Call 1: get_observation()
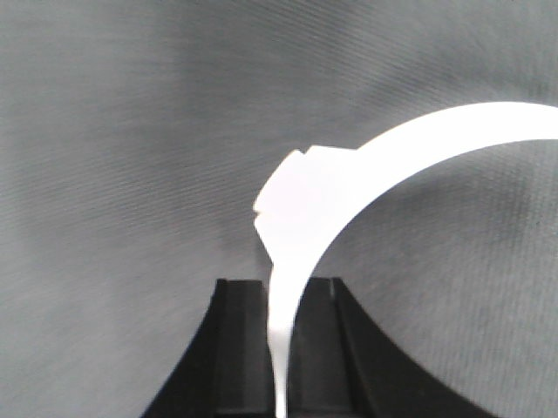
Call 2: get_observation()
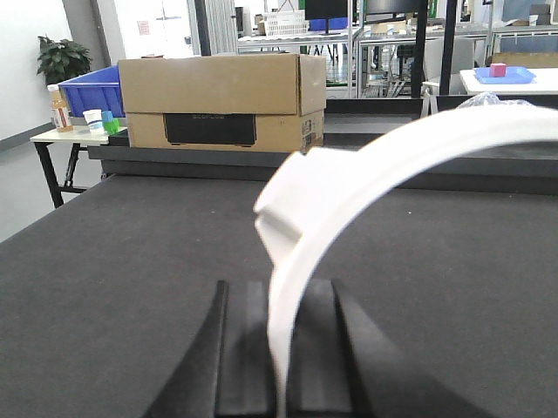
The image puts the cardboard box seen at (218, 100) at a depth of 100.4 cm.
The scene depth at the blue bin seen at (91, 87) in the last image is 172.7 cm.
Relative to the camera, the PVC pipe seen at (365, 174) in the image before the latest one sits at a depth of 11.3 cm.
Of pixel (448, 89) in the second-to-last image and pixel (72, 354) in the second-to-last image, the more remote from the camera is pixel (72, 354) in the second-to-last image.
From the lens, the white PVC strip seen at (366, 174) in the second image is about 8.5 cm away.
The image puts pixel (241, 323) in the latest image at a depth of 9.0 cm.
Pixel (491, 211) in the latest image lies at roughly 81.6 cm from the camera.
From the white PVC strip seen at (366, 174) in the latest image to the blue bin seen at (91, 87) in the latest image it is 185.5 cm.
